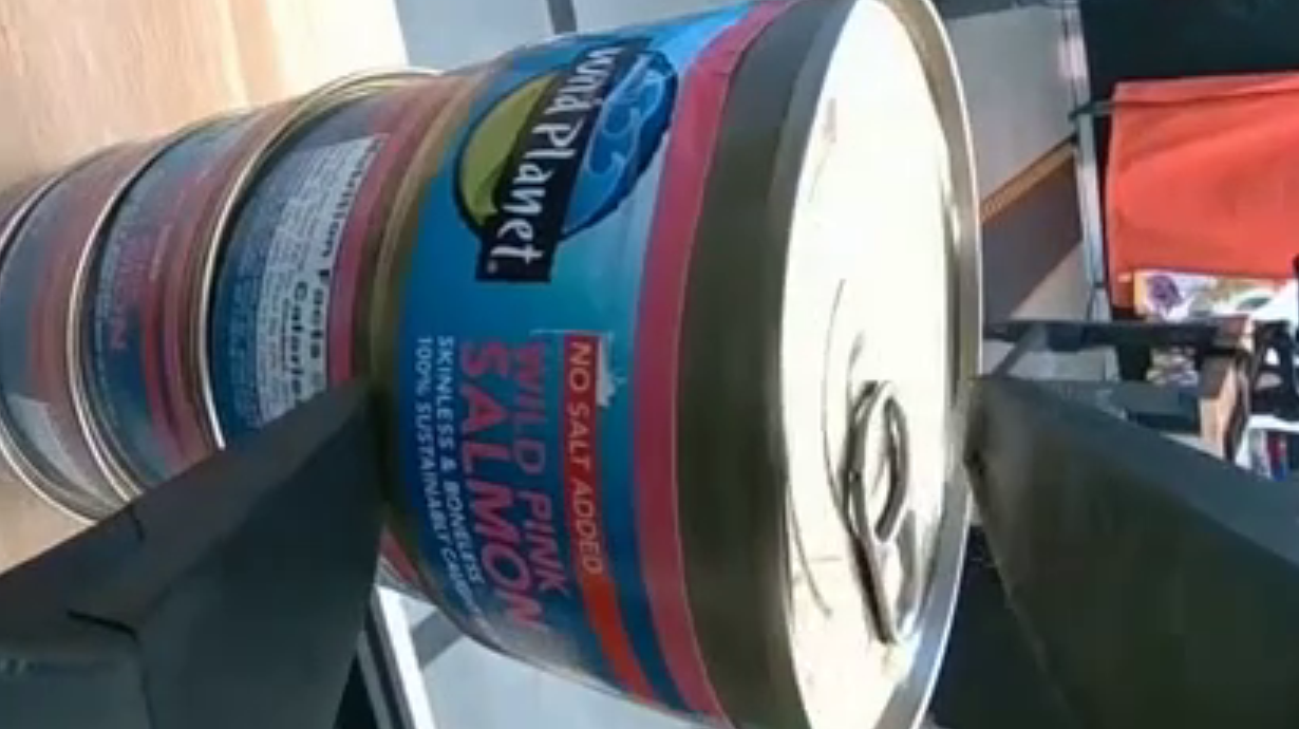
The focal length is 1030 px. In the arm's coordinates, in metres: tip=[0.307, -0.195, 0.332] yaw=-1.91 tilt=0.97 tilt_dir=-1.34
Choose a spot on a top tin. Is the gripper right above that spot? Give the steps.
Top tin: at (670, 356)
Spot straight below the gripper: (696, 416)
Gap right in the image ~ -0.015 m
Gap up in the image ~ 0.006 m
Image right, in the arm's axes = (cos(yaw), sin(yaw)) = (cos(-1.91), sin(-1.91)) = (-0.333, -0.943)
Image up, in the arm's axes = (-sin(yaw), cos(yaw)) = (0.943, -0.333)
Move = gap right * image right + gap up * image up = -0.015 * (-0.333, -0.943) + 0.006 * (0.943, -0.333) = (0.011, 0.012) m
New position = tip + move = (0.307, -0.195) + (0.011, 0.012) = (0.318, -0.183) m
Distance to move = sqrt(0.011**2 + 0.012**2) = 0.016 m
Lined up (within 0.02 m)? 0.016 < 0.02, so yes
